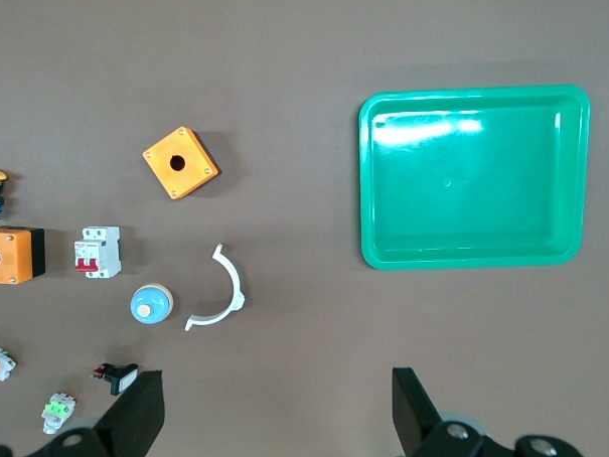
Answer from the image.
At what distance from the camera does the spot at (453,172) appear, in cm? 60.1 centimetres
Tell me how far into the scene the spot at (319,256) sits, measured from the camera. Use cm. 62.4 centimetres
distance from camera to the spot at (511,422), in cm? 65.6 centimetres
